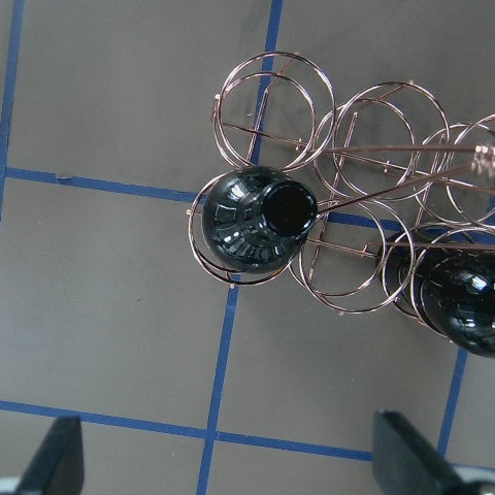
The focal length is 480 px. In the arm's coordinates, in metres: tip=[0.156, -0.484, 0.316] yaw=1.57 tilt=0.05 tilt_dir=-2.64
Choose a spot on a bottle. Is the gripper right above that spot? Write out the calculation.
Bottle: pixel (259, 211)
Spot straight below the gripper: (209, 289)
Error right in the image ≈ 0.019 m
Error up in the image ≈ 0.072 m
Image right, in the arm's axes = (cos(yaw), sin(yaw)) = (cos(1.57), sin(1.57)) = (0.001, 1.000)
Image up, in the arm's axes = (-sin(yaw), cos(yaw)) = (-1.000, 0.001)
Move = error right × image right + error up × image up = 0.019 × (0.001, 1.000) + 0.072 × (-1.000, 0.001) = (-0.072, 0.019) m
Goal = tip + move = (0.156, -0.484) + (-0.072, 0.019) = (0.084, -0.465) m
Distance to move = √((-0.072)² + 0.019²) = 0.074 m
Lined up (within 0.02 m)? 0.074 ≥ 0.02, so no
